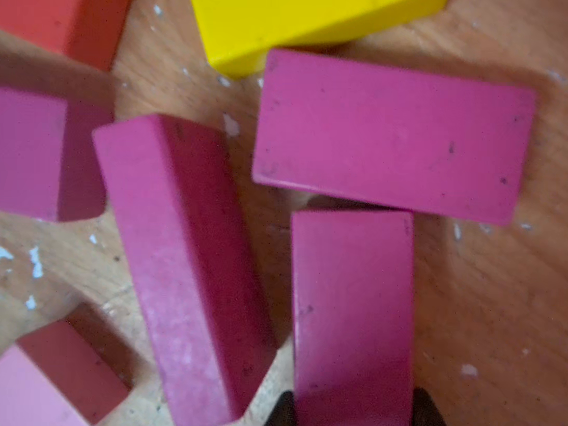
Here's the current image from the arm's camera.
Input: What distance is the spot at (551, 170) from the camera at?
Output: 8 centimetres.
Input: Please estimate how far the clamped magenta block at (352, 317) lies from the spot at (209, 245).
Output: 4 centimetres.
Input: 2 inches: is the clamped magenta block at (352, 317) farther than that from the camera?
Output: Yes.
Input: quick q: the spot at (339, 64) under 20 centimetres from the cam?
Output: Yes.
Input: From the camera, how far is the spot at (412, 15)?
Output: 8 centimetres.
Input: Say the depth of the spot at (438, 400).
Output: 9 centimetres.
